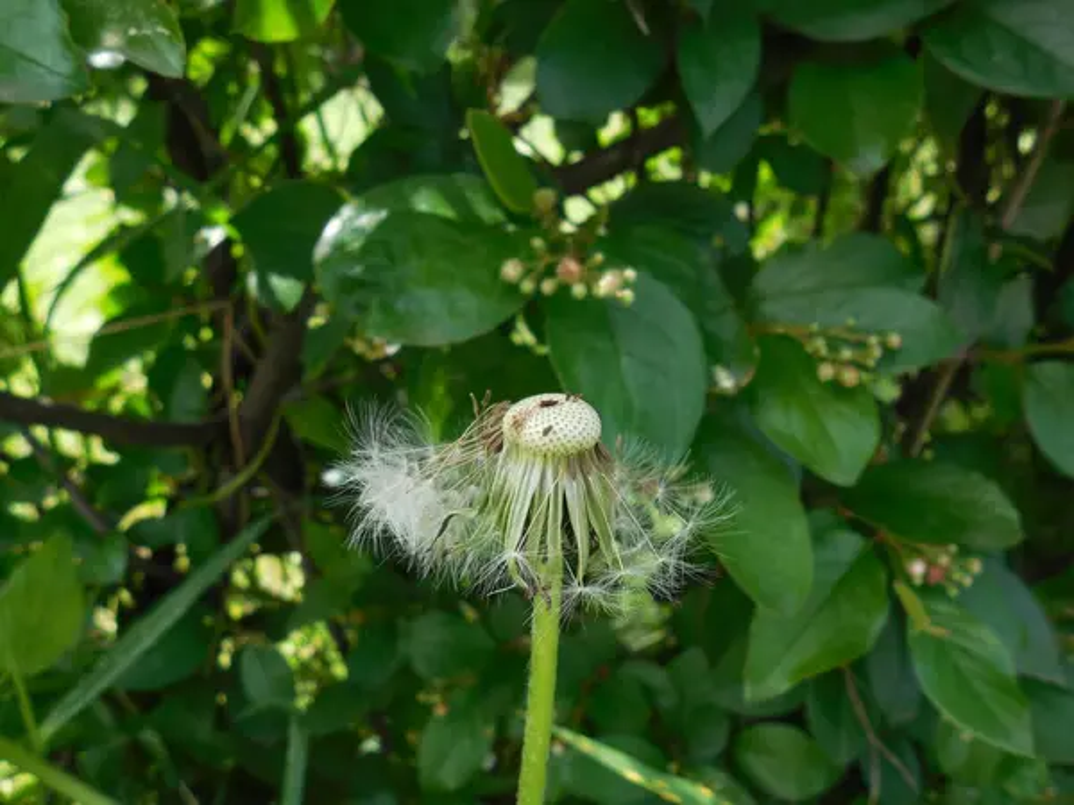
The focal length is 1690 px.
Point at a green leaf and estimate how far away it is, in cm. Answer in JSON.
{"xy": [147, 632], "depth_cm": 26.5}
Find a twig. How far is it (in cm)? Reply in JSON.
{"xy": [994, 254], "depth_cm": 33.5}
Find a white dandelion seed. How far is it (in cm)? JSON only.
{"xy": [528, 501], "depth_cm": 19.9}
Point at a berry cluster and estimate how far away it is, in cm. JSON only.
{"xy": [566, 260], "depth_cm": 25.0}
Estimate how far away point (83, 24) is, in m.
0.213
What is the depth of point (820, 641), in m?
0.288
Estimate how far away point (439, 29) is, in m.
0.257
